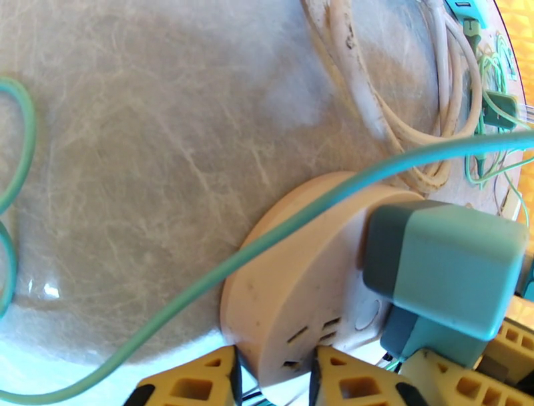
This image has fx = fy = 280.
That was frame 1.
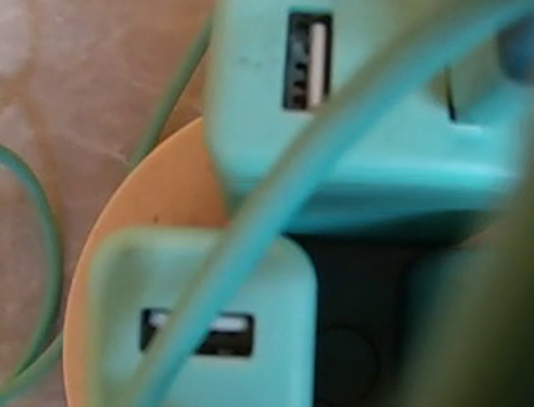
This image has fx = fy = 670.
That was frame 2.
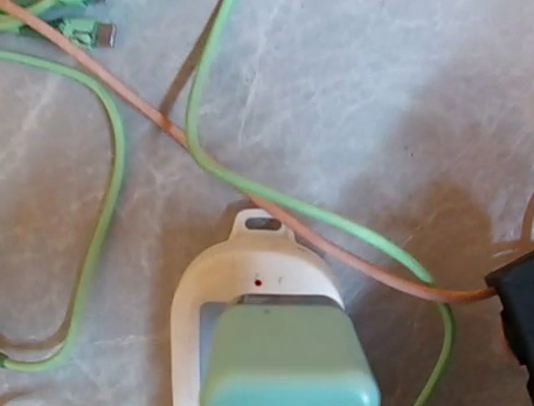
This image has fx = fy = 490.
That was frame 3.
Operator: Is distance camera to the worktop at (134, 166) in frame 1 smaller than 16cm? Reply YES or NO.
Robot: YES
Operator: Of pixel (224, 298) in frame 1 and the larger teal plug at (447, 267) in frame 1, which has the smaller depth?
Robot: The larger teal plug at (447, 267) in frame 1 sits closer.
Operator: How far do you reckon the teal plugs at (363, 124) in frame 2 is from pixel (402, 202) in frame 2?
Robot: My estimate is 1.3cm.
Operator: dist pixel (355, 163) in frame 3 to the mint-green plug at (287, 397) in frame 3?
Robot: About 11.0cm, straight-line.
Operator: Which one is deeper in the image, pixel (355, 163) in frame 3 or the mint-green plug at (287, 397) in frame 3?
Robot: The farther one is pixel (355, 163) in frame 3.
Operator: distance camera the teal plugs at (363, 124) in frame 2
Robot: About 6.9cm.
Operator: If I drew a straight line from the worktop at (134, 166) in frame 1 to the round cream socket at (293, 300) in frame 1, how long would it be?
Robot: I'd say 5.4cm.
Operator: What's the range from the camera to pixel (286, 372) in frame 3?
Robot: 6.4cm or so.
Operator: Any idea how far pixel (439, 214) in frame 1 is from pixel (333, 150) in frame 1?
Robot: 4.7cm
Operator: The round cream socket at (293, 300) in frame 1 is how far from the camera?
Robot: Around 7.2cm.
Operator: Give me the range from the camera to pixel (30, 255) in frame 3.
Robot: It's about 16.7cm away.
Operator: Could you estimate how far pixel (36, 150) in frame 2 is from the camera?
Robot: I'd estimate 14.8cm.
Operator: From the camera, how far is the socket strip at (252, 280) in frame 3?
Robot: 14.1cm or so.
